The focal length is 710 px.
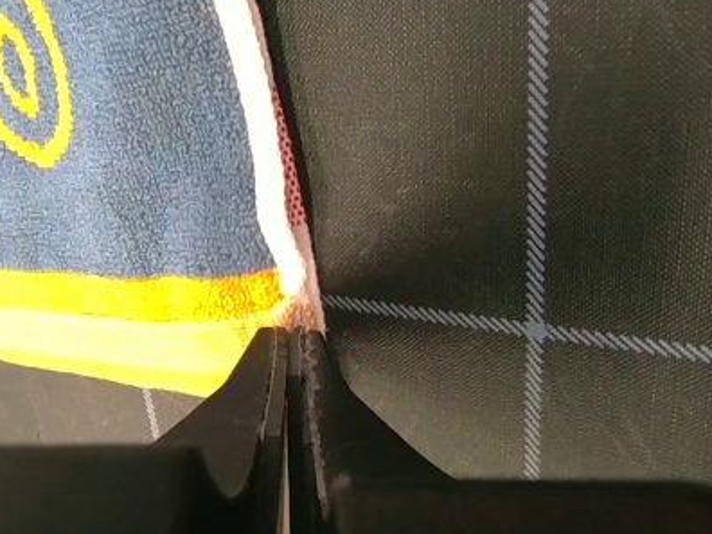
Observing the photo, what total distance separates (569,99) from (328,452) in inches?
2.68

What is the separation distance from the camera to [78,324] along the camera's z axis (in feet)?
0.591

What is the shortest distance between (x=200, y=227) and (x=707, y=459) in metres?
0.105

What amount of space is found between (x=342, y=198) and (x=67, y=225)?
0.239 ft

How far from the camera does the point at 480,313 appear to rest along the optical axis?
0.135 metres

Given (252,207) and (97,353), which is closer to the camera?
(252,207)

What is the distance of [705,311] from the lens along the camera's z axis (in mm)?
116

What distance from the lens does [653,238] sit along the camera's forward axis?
0.116 m

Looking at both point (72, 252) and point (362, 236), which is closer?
point (362, 236)

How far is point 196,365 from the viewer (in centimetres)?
16.7

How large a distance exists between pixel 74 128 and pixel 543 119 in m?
0.101

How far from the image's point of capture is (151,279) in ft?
0.526

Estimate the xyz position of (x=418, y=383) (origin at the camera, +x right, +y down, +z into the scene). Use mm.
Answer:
(13, 24, 148)

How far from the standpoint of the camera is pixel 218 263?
15.0 centimetres

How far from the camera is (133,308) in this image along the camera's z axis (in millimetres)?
167

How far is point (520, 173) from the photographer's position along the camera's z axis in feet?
0.398

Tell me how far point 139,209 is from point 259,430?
8.1 cm

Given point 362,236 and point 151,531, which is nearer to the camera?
point 151,531

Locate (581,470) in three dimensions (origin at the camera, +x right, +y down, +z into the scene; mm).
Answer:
(43, 39, 137)

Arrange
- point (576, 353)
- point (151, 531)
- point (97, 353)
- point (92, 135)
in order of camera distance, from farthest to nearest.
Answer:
point (97, 353)
point (92, 135)
point (576, 353)
point (151, 531)

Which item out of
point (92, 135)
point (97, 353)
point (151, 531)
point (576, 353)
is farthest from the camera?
point (97, 353)

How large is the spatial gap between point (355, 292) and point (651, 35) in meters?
0.071

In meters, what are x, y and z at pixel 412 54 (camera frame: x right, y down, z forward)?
(0.010, -0.036, 0.122)
